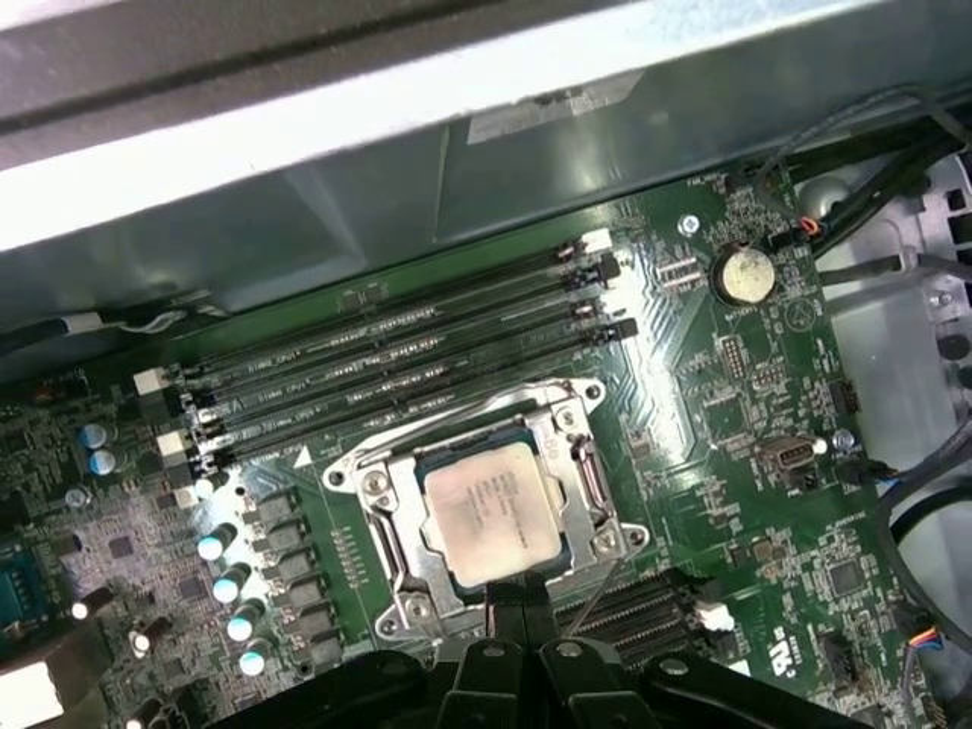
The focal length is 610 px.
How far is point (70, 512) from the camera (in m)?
0.198
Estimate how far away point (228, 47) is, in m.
0.056
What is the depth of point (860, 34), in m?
0.118
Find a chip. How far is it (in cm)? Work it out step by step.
Location: (488, 500)
Endpoints: (428, 535), (548, 496)
Size in the image = sqrt((548 - 428)^2 + (535 - 496)^2) = 126 px
Real size: about 4.3 cm
Depth = focal length * real size / size in the image = 610 * 4.3 / 126 = 20.8 cm
